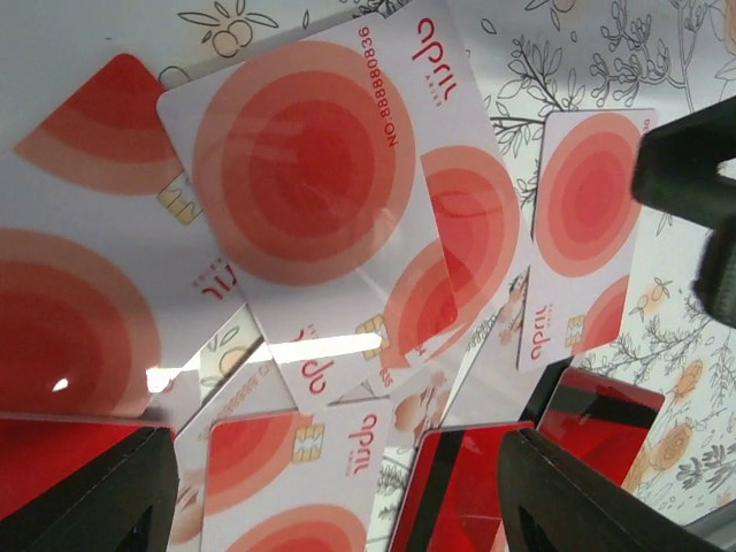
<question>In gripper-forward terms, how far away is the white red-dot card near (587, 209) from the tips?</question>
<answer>3.4in.</answer>
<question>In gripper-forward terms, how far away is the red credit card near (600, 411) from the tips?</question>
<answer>3.5in.</answer>
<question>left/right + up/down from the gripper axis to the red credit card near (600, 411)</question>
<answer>4.3in to the right; 2.6in down.</answer>
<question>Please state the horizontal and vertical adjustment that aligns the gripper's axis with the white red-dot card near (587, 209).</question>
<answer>3.2in to the right; 0.9in up.</answer>
